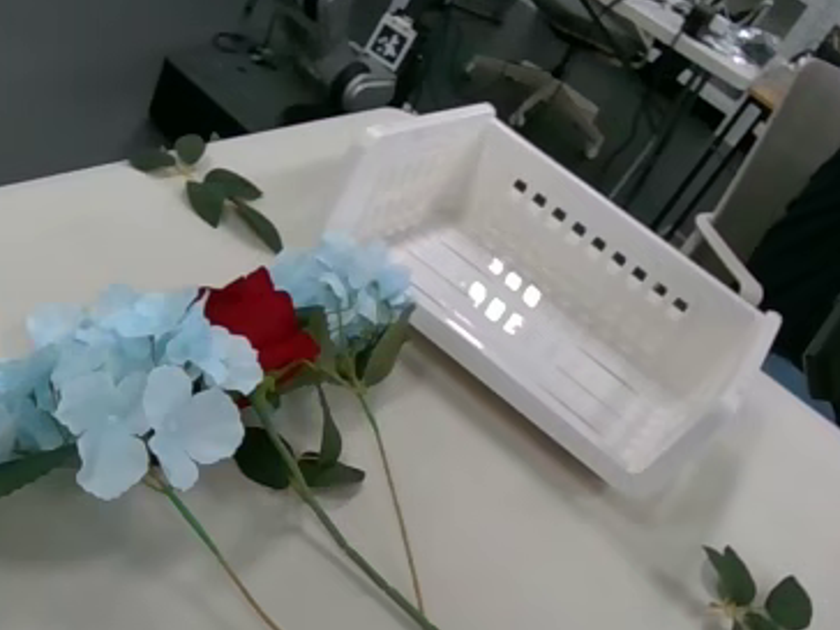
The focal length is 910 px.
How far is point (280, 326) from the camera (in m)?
0.560
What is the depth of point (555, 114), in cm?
382.3
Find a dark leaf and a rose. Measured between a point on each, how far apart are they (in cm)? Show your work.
Dark leaf: pixel (788, 605), depth ≈ 71.1 cm
Rose: pixel (273, 324), depth ≈ 55.6 cm
Offset in the image plane ≈ 44.2 cm
Depth offset = 71.1 - 55.6 = 15.5 cm
Straight-line distance = √(offset in the image plane² + depth offset²) = √(44.2² + 15.5²) = 46.8 cm
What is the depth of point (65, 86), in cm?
240.9
